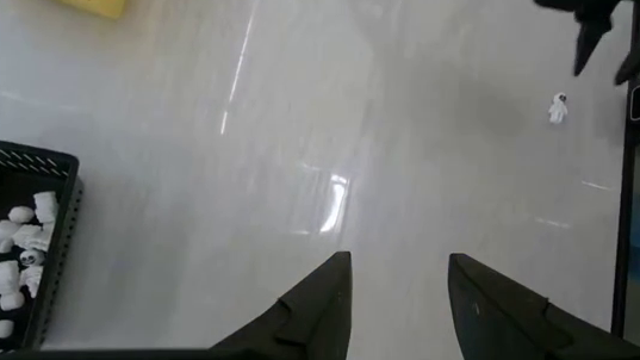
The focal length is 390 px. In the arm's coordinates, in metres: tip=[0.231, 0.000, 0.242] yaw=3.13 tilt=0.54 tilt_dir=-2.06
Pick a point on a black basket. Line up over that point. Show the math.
Black basket: pixel (36, 169)
Spot straight below the gripper: (306, 257)
Offset right in the picture ≈ -0.205 m
Offset up in the picture ≈ 0.066 m
Picture right, in the arm's axes = (cos(yaw), sin(yaw)) = (cos(3.13), sin(3.13)) = (-1.000, 0.012)
Picture up, in the arm's axes = (-sin(yaw), cos(yaw)) = (-0.012, -1.000)
Move = offset right * picture right + offset up * picture up = -0.205 * (-1.000, 0.012) + 0.066 * (-0.012, -1.000) = (0.204, -0.068) m
Target = tip + move = (0.231, 0.000) + (0.204, -0.068) = (0.435, -0.068) m
Distance to move = sqrt(0.204^2 + (-0.068)^2) = 0.215 m
Already lined up (within 0.02 m)? 0.215 >= 0.02, so no
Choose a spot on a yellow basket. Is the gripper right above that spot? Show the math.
Yellow basket: pixel (103, 1)
Spot straight below the gripper: (306, 257)
Offset right in the picture ≈ -0.163 m
Offset up in the picture ≈ 0.195 m
Picture right, in the arm's axes = (cos(yaw), sin(yaw)) = (cos(3.13), sin(3.13)) = (-1.000, 0.012)
Picture up, in the arm's axes = (-sin(yaw), cos(yaw)) = (-0.012, -1.000)
Move = offset right * picture right + offset up * picture up = -0.163 * (-1.000, 0.012) + 0.195 * (-0.012, -1.000) = (0.161, -0.197) m
Target = tip + move = (0.231, 0.000) + (0.161, -0.197) = (0.392, -0.197) m
Distance to move = sqrt(0.161^2 + (-0.197)^2) = 0.254 m
Lined up (within 0.02 m)? 0.254 >= 0.02, so no
